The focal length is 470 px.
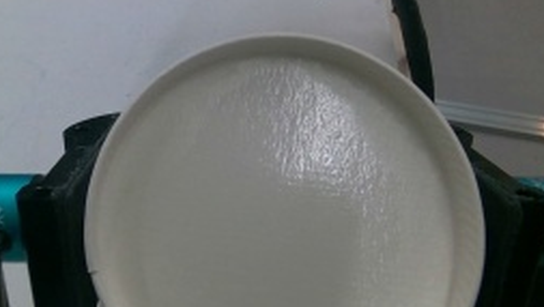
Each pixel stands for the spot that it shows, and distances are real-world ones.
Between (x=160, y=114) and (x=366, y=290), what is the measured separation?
44 millimetres

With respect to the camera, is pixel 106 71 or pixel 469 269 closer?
pixel 469 269

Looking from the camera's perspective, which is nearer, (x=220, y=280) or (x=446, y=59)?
(x=220, y=280)

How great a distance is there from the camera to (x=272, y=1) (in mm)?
496

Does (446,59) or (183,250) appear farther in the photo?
(446,59)

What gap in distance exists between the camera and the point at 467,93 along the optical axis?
1399 mm

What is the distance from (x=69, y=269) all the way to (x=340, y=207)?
4.6 centimetres

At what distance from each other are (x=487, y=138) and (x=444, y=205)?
1.308m

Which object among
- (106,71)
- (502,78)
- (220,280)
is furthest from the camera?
(502,78)

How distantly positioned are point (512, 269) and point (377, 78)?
1.53 inches

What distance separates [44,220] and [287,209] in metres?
0.040

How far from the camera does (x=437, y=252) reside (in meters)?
0.079

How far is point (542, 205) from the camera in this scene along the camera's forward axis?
8.1 cm

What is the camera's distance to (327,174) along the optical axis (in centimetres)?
8.0

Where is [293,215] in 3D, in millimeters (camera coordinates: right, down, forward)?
(3, 10, 78)

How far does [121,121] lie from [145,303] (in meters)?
0.030

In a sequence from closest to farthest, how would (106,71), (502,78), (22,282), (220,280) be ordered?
(220,280)
(22,282)
(106,71)
(502,78)

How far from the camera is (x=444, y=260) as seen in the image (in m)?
0.078

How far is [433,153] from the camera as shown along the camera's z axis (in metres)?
0.083

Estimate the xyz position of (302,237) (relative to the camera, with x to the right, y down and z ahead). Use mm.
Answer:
(5, 14, 78)

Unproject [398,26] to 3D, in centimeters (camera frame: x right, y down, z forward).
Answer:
(12.4, -12.6, 47.6)

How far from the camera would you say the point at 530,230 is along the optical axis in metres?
0.081

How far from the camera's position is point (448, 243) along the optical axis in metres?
0.079
